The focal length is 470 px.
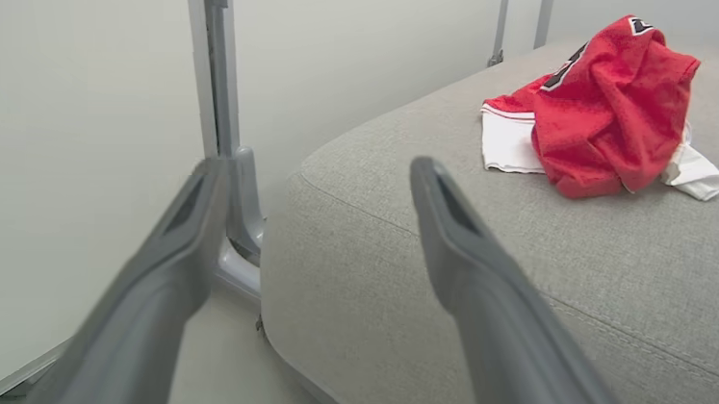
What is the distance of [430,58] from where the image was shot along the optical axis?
47.75 inches

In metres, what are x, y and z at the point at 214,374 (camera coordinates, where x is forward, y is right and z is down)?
(0.692, -0.206, 0.243)

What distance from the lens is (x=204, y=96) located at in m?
0.670

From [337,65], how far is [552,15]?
908 millimetres

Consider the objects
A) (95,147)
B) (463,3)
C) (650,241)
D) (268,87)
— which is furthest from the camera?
(463,3)

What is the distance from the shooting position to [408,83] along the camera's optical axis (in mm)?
1164

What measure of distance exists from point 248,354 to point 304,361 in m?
0.211

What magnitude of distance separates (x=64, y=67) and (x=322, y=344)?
41.8 cm

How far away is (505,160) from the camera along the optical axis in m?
0.466

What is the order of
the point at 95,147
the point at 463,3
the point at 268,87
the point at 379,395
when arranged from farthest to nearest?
1. the point at 463,3
2. the point at 268,87
3. the point at 95,147
4. the point at 379,395

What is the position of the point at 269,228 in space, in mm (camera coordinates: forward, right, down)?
(535, -101, 29)

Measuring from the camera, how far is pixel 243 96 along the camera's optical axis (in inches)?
28.99

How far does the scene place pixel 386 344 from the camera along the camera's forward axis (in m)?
0.444

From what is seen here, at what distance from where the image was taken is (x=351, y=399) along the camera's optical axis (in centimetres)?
51.2

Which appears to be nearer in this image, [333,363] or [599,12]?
[333,363]

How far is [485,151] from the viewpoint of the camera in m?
0.482

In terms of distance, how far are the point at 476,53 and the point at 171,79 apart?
1.089 metres

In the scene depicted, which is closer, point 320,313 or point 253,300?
point 320,313

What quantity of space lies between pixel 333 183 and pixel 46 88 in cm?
33.8

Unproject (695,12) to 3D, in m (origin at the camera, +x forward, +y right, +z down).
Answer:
(1.165, 0.855, -0.481)

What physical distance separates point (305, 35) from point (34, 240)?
1.700 ft

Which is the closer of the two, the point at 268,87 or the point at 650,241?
the point at 650,241

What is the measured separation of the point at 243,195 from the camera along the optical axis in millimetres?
799
